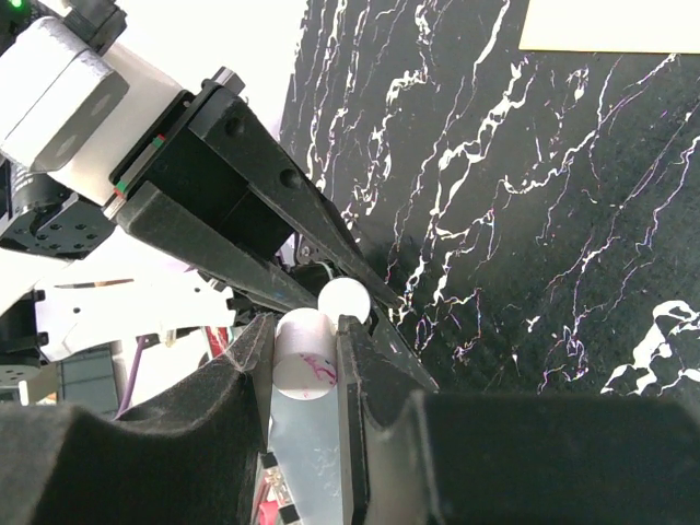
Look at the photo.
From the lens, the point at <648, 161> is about 11 in away.
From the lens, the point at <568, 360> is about 13 in away.
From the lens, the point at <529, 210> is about 14 in away.
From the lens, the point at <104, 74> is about 6 in away.
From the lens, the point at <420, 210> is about 18 in away.
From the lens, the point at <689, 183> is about 10 in away.
